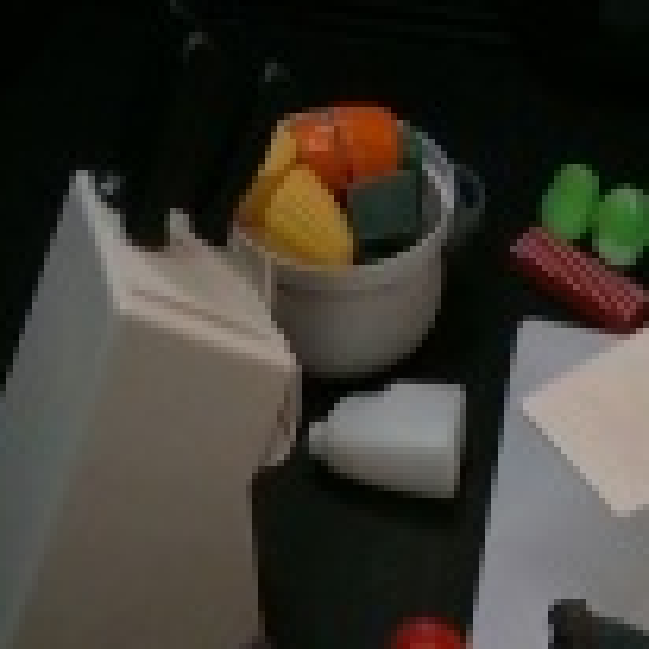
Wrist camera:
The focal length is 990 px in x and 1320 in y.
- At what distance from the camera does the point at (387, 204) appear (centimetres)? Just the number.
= 52.4
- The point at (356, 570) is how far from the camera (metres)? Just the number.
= 0.427
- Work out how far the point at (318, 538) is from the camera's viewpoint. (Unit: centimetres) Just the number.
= 44.0
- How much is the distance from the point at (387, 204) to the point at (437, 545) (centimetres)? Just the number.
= 14.9
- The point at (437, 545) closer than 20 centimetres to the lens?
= no
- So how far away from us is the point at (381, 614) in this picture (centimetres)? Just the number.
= 41.1
